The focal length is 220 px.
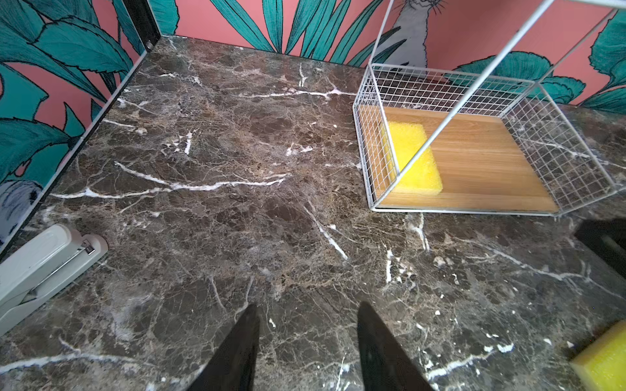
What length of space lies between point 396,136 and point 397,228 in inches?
5.26

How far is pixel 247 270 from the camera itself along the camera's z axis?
254 millimetres

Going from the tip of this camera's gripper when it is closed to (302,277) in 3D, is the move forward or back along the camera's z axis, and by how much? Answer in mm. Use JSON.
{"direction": "forward", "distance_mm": 163}

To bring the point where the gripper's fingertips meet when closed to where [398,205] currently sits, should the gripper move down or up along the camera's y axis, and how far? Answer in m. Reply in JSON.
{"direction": "up", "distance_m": 0.029}

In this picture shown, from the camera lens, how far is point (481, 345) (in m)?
0.247

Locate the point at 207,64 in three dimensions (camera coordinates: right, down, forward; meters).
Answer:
(-0.188, -0.219, 0.416)

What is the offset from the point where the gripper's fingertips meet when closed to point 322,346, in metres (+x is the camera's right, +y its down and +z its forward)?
(0.017, 0.101, 0.132)

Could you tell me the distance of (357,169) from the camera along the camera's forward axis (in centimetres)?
34.3

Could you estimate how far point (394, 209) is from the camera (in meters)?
0.312

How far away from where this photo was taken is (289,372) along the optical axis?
21.3cm

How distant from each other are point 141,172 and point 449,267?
16.71 inches

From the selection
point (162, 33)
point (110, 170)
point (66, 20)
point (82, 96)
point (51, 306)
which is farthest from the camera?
point (162, 33)

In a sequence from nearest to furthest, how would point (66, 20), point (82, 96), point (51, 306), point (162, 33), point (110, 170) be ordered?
point (51, 306) → point (110, 170) → point (66, 20) → point (82, 96) → point (162, 33)

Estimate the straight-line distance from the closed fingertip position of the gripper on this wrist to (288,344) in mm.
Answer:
163

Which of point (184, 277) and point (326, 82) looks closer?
point (184, 277)

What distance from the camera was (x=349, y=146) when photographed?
365 mm

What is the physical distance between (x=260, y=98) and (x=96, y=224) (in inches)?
11.21

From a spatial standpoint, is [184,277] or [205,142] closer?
[184,277]

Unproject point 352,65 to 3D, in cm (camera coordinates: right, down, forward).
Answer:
(10.8, -26.7, 51.2)

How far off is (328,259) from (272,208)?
95 millimetres

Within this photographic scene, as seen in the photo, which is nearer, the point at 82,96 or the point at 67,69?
the point at 67,69

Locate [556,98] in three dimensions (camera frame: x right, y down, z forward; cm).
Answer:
(61.3, -20.7, 53.9)

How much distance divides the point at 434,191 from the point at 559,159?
321 mm

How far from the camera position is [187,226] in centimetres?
27.0

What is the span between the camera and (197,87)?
0.386 m

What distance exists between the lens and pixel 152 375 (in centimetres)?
20.1

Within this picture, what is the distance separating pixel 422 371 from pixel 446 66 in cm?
55.2
